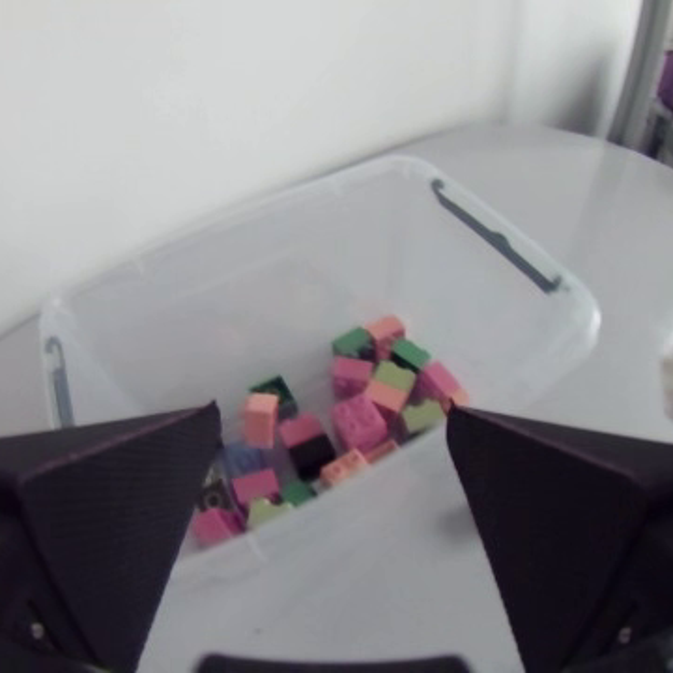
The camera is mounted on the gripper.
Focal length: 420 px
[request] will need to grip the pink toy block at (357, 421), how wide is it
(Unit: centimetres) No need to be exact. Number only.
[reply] 3
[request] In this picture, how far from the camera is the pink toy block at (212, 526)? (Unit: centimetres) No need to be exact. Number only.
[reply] 24
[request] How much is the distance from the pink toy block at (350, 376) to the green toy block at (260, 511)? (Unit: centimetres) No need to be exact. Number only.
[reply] 14
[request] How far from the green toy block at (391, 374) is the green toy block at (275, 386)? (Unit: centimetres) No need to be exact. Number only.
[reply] 10
